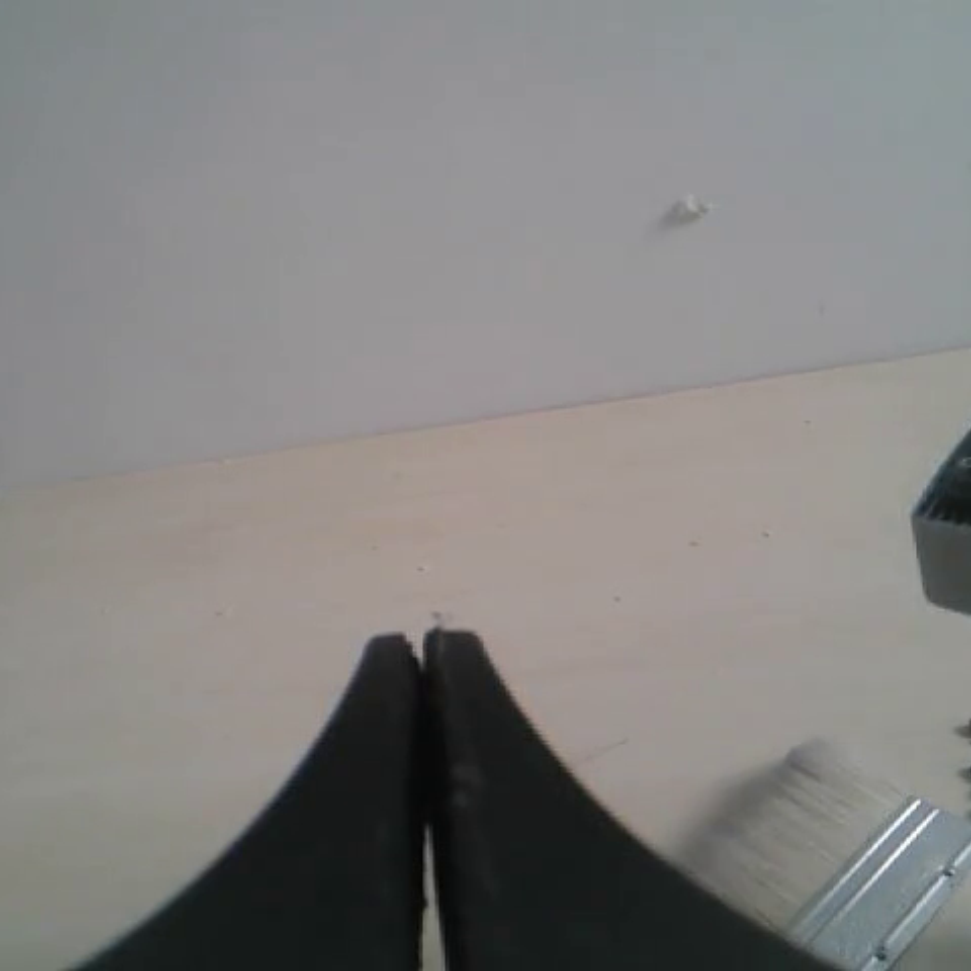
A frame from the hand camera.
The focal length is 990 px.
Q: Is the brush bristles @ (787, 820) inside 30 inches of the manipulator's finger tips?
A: Yes
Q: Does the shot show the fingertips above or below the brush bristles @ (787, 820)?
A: Above
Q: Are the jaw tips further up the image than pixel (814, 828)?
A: Yes
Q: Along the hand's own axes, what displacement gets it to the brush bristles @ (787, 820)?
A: Right 5.2 inches, down 6.9 inches, forward 7.2 inches
